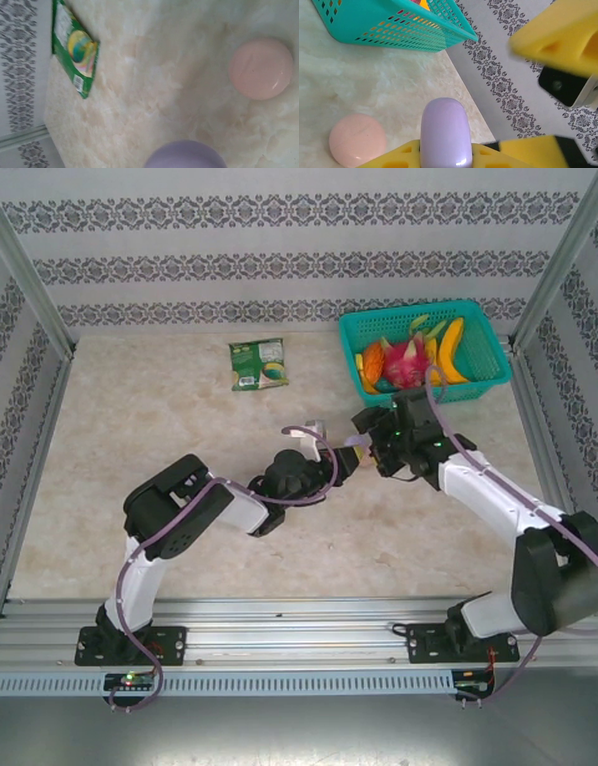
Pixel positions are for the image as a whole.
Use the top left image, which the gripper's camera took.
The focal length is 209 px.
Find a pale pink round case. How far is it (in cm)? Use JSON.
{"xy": [260, 68], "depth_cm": 15.7}
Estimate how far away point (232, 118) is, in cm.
20.9
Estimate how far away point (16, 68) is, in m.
0.522
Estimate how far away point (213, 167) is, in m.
0.104
